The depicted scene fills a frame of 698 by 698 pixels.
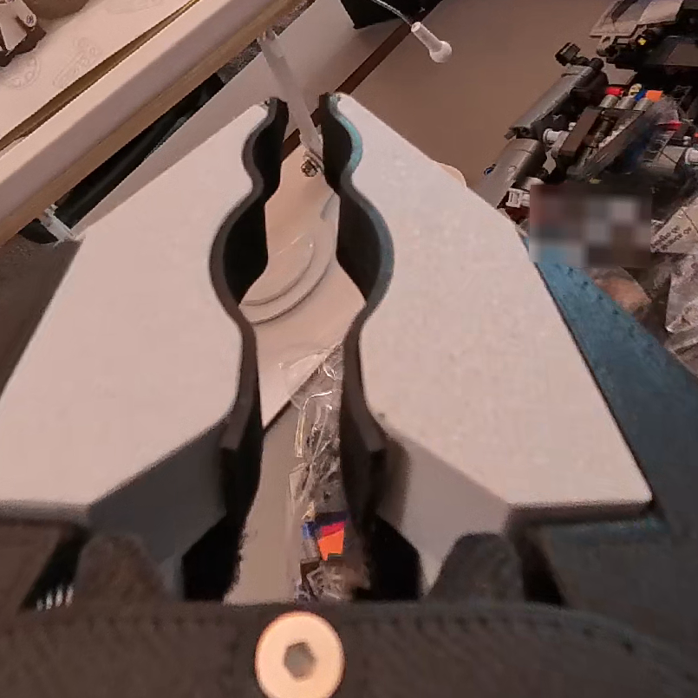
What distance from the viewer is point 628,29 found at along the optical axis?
1.127 feet

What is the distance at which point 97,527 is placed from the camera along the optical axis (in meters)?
0.07

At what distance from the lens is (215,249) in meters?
0.09

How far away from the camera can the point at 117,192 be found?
609 millimetres

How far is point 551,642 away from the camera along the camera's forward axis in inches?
2.29
